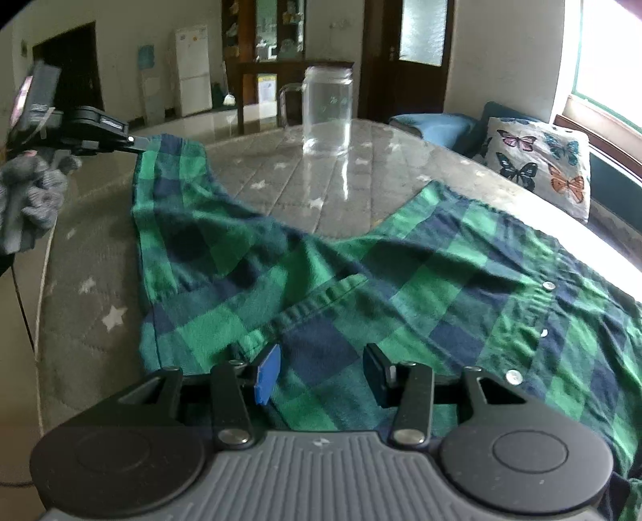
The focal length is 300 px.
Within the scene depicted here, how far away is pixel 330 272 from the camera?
0.215m

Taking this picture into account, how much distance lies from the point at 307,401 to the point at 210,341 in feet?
0.224

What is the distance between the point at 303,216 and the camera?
312 millimetres

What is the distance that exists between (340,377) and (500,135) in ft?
5.270

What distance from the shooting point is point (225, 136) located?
274.0 cm

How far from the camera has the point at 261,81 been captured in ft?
12.024

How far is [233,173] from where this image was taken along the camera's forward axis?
396 millimetres

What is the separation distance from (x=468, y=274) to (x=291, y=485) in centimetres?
24.7

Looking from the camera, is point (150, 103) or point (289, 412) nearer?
point (289, 412)

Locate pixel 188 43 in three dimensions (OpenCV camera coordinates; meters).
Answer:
(-1.846, -3.226, 2.823)

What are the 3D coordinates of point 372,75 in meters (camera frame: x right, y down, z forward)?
(0.441, -1.788, 2.162)

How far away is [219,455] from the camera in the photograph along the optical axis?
5.1cm

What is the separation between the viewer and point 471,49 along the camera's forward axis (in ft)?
4.427

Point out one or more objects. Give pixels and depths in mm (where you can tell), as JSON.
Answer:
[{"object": "bench", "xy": [280, 192], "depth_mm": 350}, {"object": "green plaid shirt", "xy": [401, 280], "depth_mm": 241}, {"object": "glass jar", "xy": [327, 112]}]

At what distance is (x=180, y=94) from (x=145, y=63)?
887 millimetres

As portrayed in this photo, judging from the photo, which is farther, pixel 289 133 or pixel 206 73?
pixel 206 73

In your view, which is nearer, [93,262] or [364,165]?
[93,262]

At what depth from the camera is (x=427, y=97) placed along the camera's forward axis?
1969 millimetres
